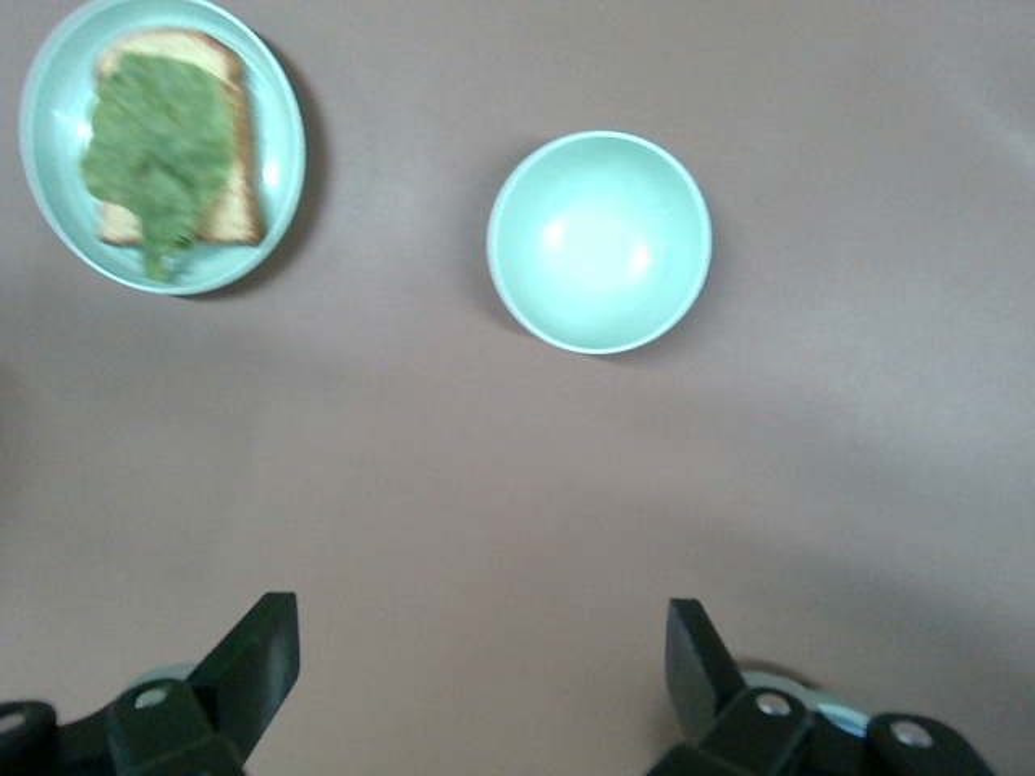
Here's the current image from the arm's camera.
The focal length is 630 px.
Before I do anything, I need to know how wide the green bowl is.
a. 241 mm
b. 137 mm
b.
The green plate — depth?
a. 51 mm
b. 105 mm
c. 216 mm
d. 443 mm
d.
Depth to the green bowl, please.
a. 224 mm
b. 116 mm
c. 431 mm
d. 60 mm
c.
